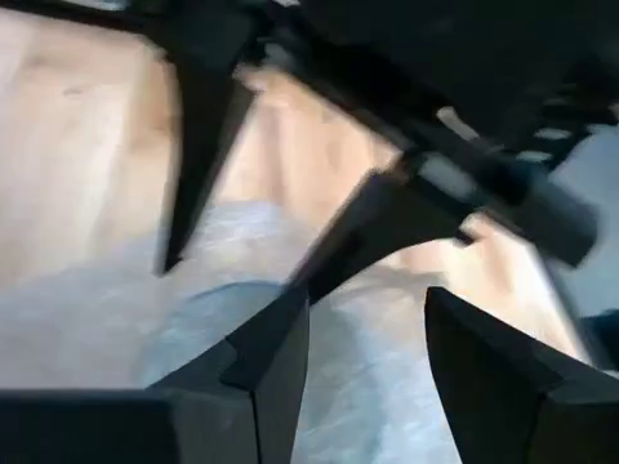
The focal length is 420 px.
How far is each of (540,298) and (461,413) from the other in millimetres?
301

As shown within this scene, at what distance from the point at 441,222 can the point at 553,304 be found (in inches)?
10.10

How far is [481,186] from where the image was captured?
0.421ft

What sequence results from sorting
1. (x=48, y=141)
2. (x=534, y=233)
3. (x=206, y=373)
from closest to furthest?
(x=206, y=373) < (x=534, y=233) < (x=48, y=141)

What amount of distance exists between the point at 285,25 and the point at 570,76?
0.250 ft

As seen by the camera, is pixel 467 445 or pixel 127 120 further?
pixel 127 120

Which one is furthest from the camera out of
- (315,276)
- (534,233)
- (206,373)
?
(315,276)

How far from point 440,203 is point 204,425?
11.3 cm

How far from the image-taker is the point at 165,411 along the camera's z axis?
34 mm

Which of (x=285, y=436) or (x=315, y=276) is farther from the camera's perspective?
(x=315, y=276)

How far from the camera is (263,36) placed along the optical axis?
0.121 meters

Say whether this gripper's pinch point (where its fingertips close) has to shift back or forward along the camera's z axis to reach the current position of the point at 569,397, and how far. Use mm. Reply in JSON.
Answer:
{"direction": "back", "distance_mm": 55}

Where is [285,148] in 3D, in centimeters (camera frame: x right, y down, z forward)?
(-2.1, -7.3, 37.3)

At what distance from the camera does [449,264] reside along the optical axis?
33.5cm

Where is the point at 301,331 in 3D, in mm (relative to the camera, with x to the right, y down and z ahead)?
(-2, 21, 87)

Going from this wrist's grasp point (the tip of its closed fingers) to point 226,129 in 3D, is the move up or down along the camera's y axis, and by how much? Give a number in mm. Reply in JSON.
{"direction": "up", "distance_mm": 54}

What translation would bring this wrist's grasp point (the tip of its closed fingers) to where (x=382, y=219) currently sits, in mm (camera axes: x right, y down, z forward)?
(9, -25, 36)

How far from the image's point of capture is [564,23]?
0.075 metres

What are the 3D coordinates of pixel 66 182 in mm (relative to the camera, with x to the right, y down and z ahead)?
(-171, -35, 303)

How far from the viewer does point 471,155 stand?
13.1 centimetres

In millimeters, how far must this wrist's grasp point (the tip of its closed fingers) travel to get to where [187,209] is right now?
84

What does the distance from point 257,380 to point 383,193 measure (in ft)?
0.316

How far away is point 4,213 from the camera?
274mm

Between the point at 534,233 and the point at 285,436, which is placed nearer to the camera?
the point at 285,436

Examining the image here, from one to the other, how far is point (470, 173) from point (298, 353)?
0.265 feet

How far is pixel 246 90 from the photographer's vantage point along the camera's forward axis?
0.135 metres

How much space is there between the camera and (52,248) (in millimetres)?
265
